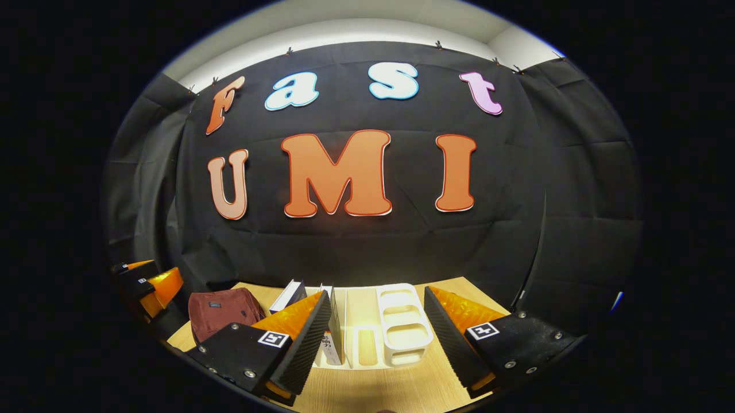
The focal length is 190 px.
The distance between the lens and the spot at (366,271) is 0.671 m.
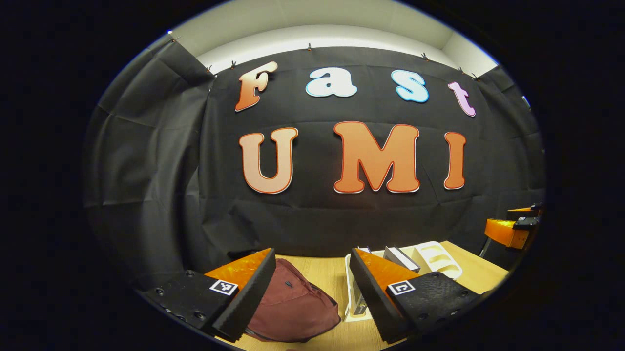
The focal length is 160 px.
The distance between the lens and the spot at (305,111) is 0.620 m.
